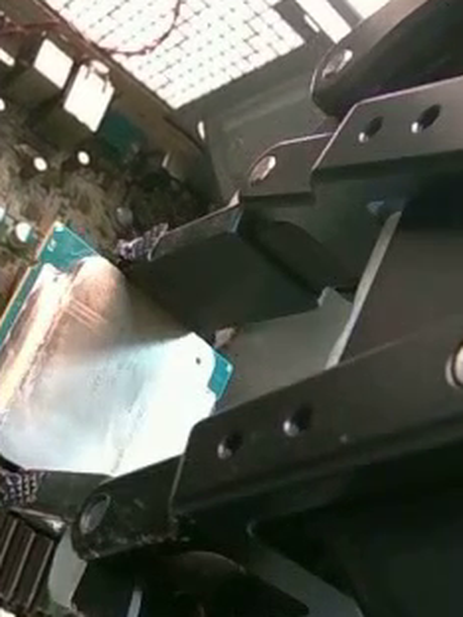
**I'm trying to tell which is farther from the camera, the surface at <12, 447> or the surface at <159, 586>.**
surface at <12, 447>

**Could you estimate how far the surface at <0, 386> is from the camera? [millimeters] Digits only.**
138

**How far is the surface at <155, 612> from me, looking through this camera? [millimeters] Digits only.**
101

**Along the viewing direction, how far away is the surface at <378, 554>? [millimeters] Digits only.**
70

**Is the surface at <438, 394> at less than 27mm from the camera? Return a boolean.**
false

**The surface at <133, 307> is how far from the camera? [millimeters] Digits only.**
152

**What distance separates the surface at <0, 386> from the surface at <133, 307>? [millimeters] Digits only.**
30

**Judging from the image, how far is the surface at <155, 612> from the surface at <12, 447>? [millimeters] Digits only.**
46

